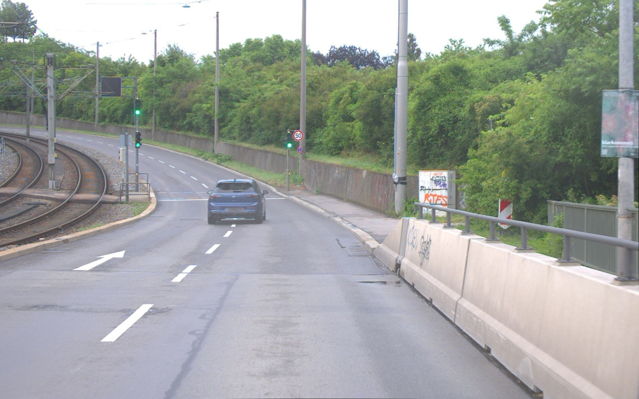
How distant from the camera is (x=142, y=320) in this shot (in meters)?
12.1

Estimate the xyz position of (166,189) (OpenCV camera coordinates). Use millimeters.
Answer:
(-8189, -340, 61812)

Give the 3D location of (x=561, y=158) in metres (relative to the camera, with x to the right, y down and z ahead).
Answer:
(5.13, -0.78, 23.98)

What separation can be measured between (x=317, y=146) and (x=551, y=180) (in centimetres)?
4685

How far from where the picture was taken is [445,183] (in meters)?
36.9

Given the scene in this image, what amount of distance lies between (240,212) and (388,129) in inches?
632

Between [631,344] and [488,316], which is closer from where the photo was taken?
[631,344]

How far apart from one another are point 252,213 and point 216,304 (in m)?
22.1

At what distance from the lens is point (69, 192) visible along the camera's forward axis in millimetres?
55301

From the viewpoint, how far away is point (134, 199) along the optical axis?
51.5m

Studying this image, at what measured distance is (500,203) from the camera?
2603 centimetres

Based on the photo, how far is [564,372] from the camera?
751cm

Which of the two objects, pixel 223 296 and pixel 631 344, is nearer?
pixel 631 344

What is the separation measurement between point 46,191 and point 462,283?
44.2 metres

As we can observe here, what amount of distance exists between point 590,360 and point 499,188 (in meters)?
17.8

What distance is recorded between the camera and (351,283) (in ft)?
54.8

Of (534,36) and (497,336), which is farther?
(534,36)

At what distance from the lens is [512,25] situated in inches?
1662

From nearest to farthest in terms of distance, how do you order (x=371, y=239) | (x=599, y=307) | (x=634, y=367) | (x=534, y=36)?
(x=634, y=367) < (x=599, y=307) < (x=371, y=239) < (x=534, y=36)

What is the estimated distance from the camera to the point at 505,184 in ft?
80.0

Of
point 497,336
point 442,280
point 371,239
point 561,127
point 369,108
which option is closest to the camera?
point 497,336

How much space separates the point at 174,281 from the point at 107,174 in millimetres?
56410

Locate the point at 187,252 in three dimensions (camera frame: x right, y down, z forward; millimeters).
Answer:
(-2572, 1118, 22577)
